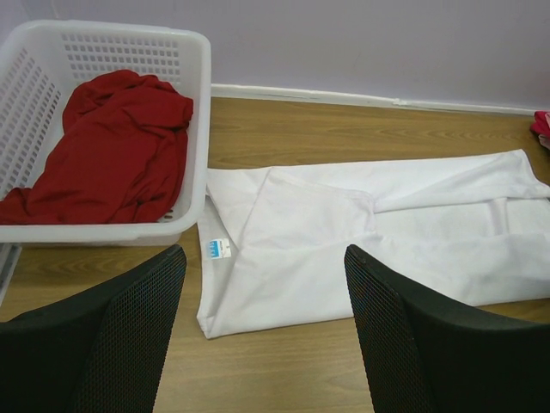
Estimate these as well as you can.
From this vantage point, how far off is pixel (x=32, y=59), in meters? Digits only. 0.463
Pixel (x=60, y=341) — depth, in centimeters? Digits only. 6.6
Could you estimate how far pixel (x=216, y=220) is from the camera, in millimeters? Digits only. 454
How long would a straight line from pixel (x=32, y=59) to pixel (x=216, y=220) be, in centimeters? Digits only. 34.2
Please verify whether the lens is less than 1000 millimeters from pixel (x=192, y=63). yes
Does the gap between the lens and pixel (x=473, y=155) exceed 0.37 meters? yes
